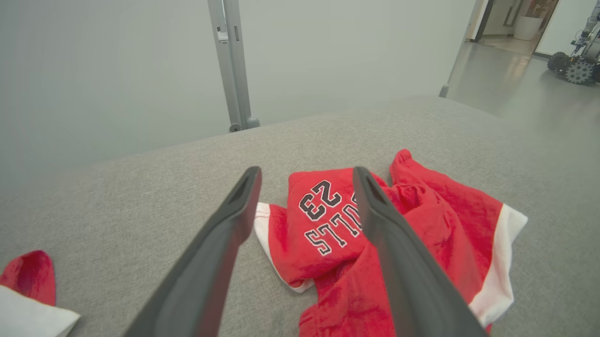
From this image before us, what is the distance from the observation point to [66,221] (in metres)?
0.23

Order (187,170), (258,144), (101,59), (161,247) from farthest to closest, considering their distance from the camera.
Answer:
(101,59) → (258,144) → (187,170) → (161,247)

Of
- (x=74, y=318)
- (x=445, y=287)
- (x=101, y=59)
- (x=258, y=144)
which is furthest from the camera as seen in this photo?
(x=101, y=59)

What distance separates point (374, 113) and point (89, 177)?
19.29 inches

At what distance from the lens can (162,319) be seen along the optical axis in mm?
52

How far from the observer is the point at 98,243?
211 millimetres

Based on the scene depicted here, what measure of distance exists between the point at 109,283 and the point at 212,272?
0.624 feet

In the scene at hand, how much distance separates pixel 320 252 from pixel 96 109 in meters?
0.61

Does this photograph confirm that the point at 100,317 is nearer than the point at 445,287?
No

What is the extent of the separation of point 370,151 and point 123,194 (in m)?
0.34

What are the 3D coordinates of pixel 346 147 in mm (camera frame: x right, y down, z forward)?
(76, -23, 370)

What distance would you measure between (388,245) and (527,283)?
0.808 feet

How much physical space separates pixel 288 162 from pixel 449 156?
0.25 metres

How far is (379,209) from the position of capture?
83 mm

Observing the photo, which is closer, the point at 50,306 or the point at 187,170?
the point at 50,306

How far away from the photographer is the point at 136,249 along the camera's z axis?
0.684ft

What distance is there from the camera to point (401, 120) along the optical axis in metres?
0.46

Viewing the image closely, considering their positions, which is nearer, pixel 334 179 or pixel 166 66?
pixel 334 179

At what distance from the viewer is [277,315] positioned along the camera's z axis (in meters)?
0.17

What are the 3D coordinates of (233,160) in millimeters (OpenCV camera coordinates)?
(-92, -2, 320)

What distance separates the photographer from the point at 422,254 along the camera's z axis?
67 millimetres

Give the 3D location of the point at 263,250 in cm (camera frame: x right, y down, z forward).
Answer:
(-3.3, 8.3, 21.4)

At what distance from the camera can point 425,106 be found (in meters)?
0.54
